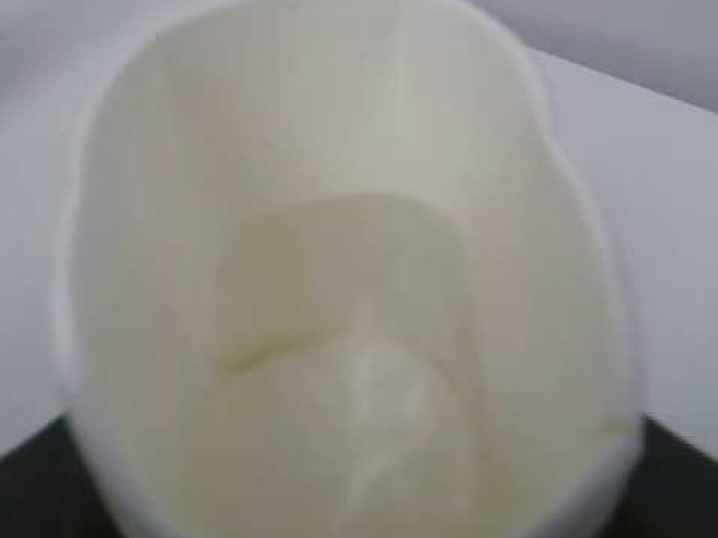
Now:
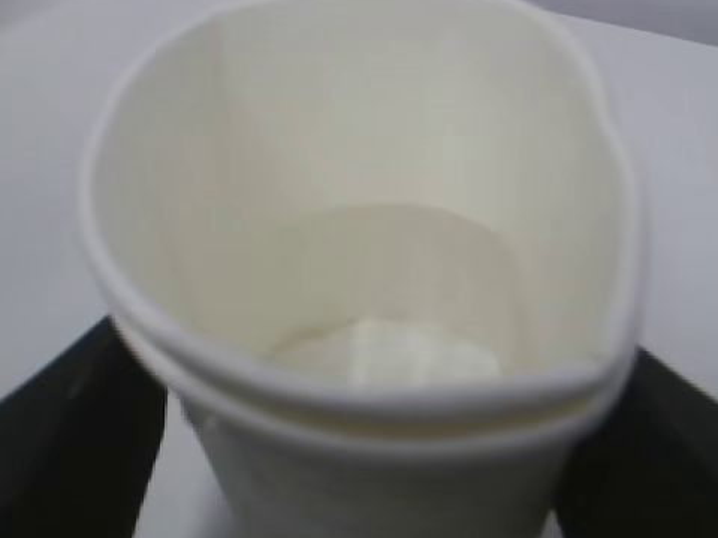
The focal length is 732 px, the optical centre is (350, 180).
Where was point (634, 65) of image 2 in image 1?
[698, 155]
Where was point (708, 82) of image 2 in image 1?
out of view
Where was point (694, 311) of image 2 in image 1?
out of view
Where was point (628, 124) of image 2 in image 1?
[688, 227]
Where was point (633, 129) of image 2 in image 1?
[692, 233]
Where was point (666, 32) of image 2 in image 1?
out of view
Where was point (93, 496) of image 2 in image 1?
on the gripper
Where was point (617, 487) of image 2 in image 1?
on the gripper
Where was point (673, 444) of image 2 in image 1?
on the gripper
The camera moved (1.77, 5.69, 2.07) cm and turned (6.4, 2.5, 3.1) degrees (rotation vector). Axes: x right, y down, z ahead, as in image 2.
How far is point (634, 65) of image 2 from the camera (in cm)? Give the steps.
Same point in image 1: (698, 155)
Lens distortion: small
Corrected for the turn = (698, 155) rotated by (-6.4, -2.5, -3.1) degrees = (660, 219)
Shift in y = 219 - 65 = 154 px
Pixels from centre = 219 - 180 = 39 px
Depth = (focal length * move down - pixels from centre * move ahead) / shift = (732 * 5.69 - 39 * 2.07) / 154 = (4165.08 - 80.73) / 154 = 4084.35 / 154 = 26.5 cm
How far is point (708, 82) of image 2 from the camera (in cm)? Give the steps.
Same point in image 1: out of view, so can't triangulate
Depth by eye: about 25.2 cm
